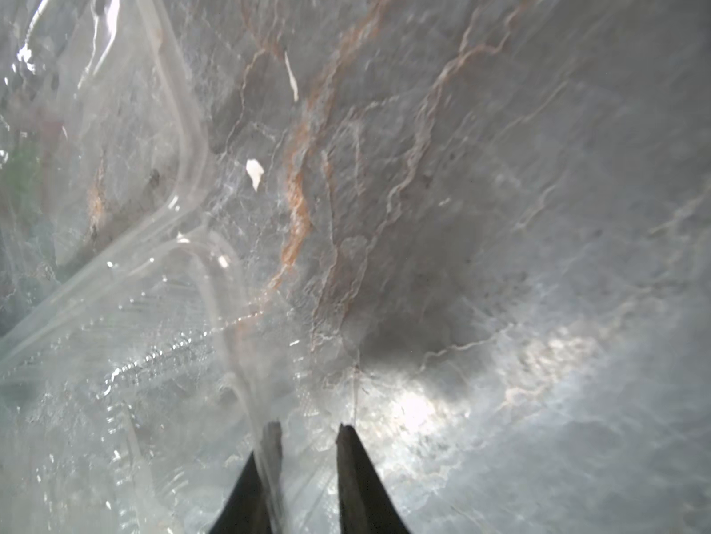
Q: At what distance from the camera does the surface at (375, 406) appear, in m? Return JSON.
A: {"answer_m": 0.123}
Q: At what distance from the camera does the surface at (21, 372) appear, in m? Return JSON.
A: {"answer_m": 0.186}
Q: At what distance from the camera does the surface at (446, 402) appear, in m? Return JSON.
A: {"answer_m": 0.116}
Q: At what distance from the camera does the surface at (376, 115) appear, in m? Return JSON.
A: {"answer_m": 0.102}
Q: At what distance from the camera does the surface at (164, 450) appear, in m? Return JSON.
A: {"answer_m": 0.160}
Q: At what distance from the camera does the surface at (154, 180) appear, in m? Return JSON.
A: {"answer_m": 0.127}
